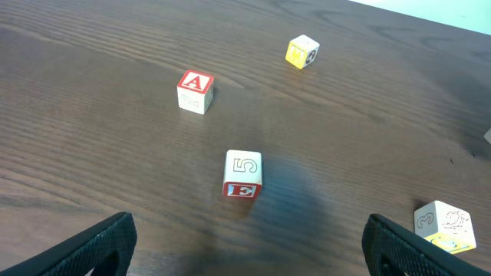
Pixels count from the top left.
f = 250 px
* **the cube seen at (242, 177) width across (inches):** 1.2
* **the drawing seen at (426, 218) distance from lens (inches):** 8.6
